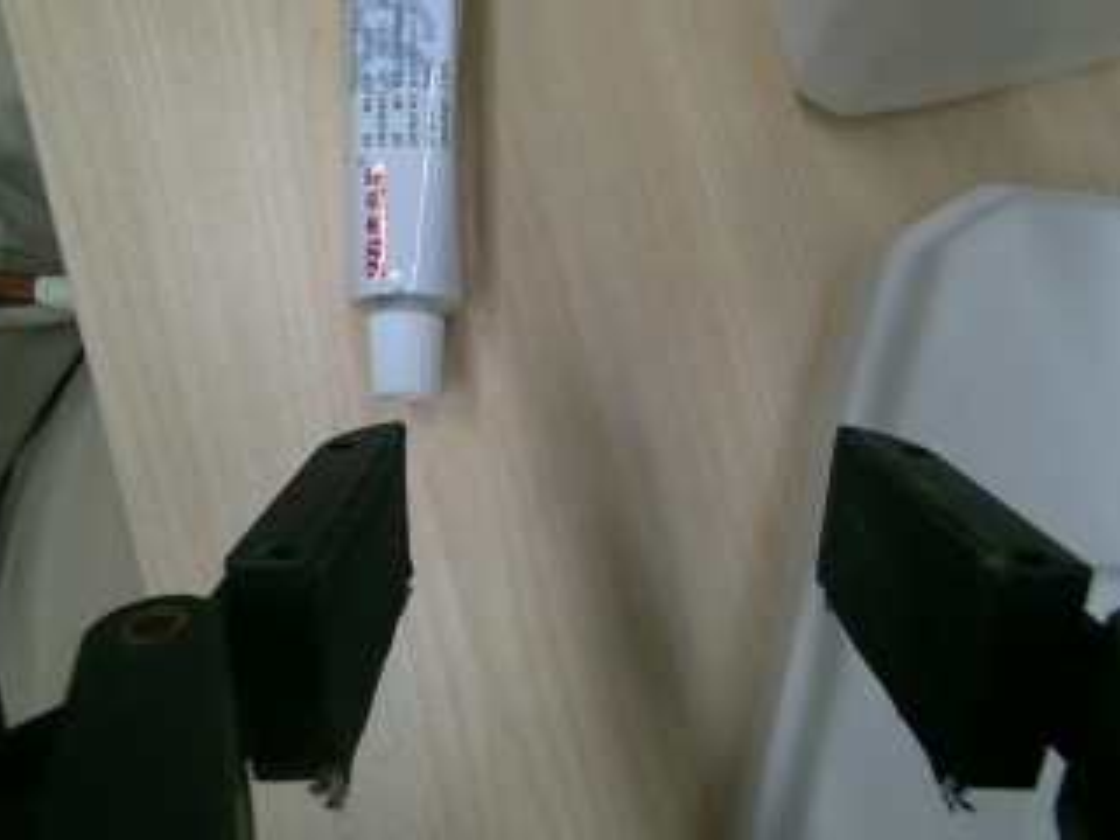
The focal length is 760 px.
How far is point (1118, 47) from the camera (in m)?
0.143
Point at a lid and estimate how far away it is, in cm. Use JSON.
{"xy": [1093, 383], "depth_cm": 12.8}
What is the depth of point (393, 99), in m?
0.146
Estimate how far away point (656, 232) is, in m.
0.159
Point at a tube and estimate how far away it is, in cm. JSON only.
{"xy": [404, 159], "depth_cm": 14.4}
